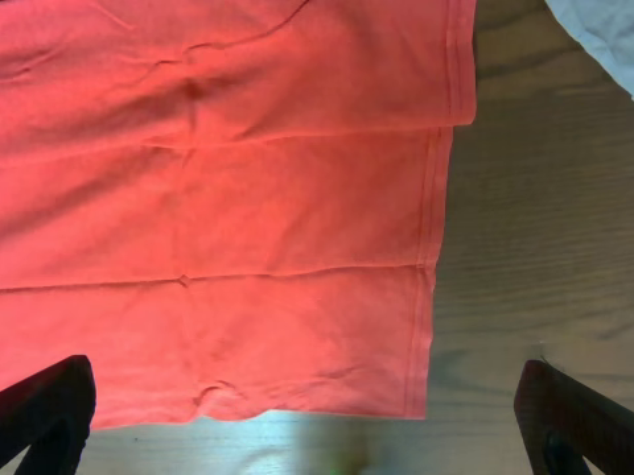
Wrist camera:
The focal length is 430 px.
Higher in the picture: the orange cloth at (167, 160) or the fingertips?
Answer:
the orange cloth at (167, 160)
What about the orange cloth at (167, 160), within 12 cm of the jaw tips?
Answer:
no
